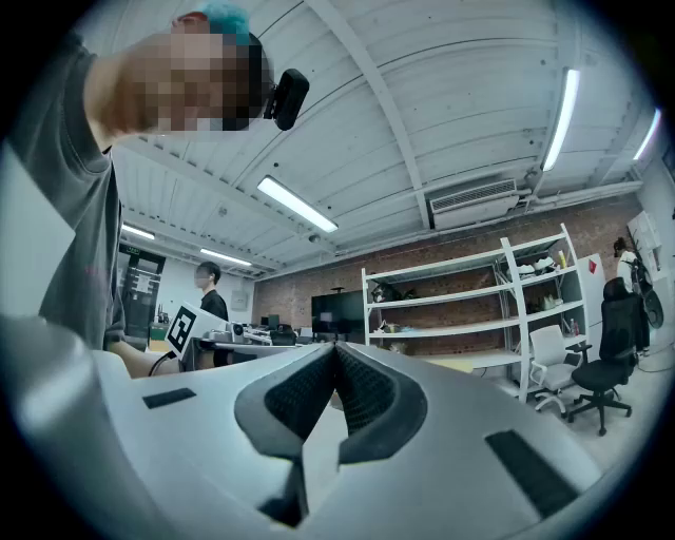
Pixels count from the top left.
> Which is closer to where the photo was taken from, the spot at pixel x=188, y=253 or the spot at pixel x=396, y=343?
The spot at pixel x=396, y=343
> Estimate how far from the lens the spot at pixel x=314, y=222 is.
6.9 ft
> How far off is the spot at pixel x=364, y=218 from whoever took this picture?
8.9 ft
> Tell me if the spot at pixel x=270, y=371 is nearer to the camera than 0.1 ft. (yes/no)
No
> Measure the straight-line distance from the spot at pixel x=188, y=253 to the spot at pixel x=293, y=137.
13.6 ft
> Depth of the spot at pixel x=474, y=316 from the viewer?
6.2 ft
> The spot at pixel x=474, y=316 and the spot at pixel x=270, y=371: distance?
9.4 ft
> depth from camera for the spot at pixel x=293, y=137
4.3 ft
